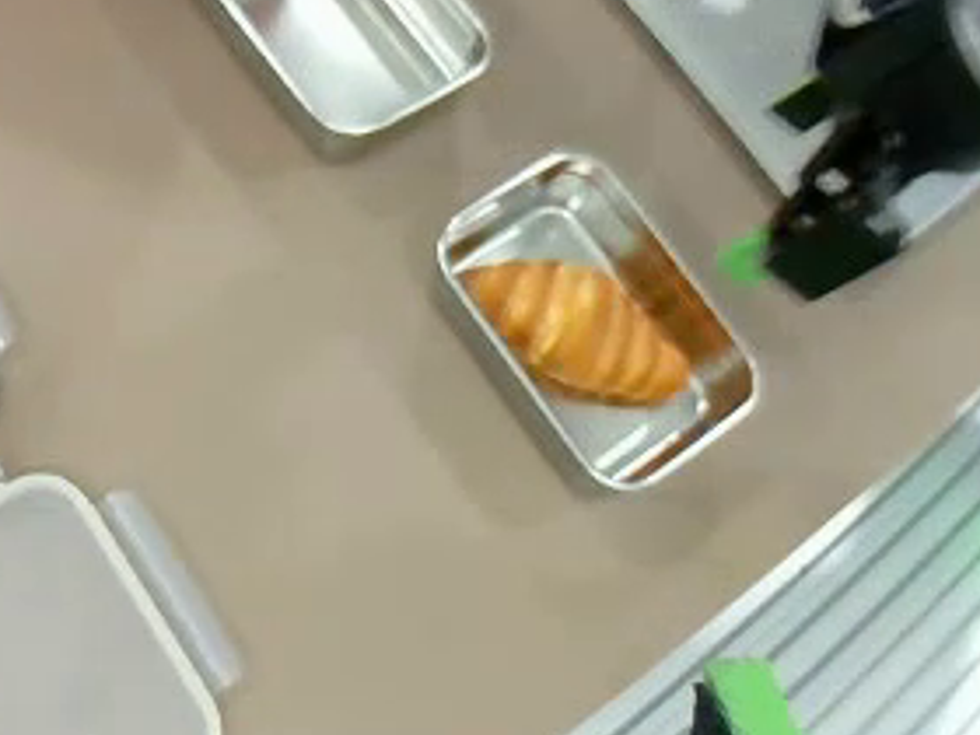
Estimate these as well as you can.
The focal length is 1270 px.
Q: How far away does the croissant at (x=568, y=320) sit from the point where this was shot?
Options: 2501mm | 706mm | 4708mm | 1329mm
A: 706mm
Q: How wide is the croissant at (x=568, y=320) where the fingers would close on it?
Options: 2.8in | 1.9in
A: 2.8in
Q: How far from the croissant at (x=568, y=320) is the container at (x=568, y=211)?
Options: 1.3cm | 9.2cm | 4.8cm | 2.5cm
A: 9.2cm
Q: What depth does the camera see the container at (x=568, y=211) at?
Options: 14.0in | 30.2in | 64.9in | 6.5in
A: 30.2in
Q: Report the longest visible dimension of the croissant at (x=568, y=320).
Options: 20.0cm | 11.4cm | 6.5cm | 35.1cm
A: 11.4cm
